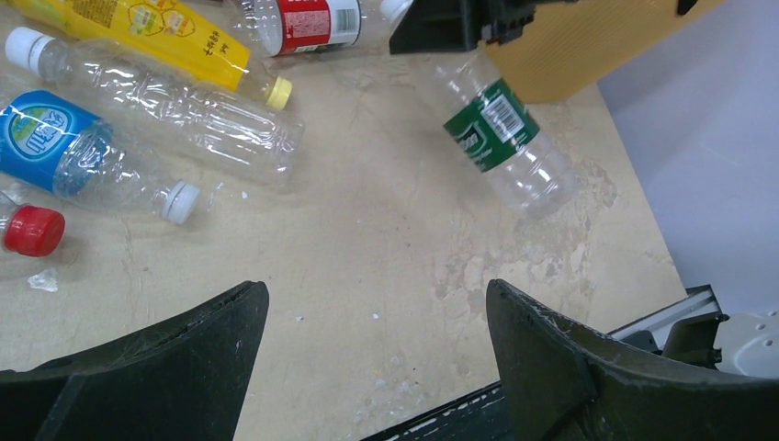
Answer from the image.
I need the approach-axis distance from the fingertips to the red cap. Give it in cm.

About 8.3cm

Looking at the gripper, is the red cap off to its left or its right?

Left

